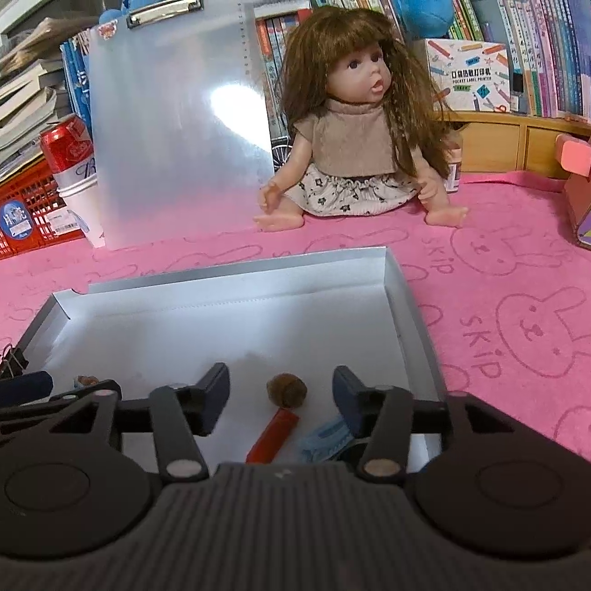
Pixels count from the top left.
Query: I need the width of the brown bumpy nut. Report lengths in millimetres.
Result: 22 millimetres
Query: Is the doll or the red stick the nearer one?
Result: the red stick
